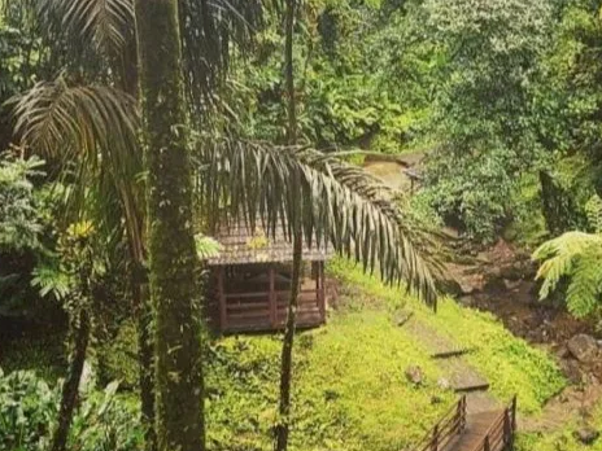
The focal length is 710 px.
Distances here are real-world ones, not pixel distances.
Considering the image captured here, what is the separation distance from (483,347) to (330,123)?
9.92 metres

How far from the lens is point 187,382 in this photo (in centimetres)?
383

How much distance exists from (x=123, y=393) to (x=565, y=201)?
11.2 metres

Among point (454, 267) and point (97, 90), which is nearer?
point (97, 90)

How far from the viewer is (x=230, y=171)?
5170 mm

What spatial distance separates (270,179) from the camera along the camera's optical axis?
520 centimetres

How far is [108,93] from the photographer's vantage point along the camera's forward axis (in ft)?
14.8

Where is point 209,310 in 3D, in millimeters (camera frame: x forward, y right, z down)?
(16405, -2010, 1922)

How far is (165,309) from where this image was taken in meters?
3.83

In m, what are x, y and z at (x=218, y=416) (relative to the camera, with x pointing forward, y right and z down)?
(13.54, -1.51, 3.58)

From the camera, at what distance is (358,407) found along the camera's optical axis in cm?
1409

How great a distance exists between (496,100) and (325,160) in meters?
9.92

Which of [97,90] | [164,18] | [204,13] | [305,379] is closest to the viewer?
[164,18]

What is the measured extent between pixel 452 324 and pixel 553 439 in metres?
4.33

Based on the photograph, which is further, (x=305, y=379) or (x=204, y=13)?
(x=305, y=379)

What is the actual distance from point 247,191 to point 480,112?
10340 mm

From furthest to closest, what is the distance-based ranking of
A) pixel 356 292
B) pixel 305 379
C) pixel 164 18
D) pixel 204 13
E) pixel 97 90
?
pixel 356 292
pixel 305 379
pixel 204 13
pixel 97 90
pixel 164 18

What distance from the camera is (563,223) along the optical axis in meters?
17.6

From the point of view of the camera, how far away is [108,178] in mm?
4967

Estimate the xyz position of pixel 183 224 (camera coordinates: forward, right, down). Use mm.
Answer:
(3833, -598, 0)

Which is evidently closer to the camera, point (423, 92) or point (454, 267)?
point (423, 92)

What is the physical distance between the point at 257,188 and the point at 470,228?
41.6 feet

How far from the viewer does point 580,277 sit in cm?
1204
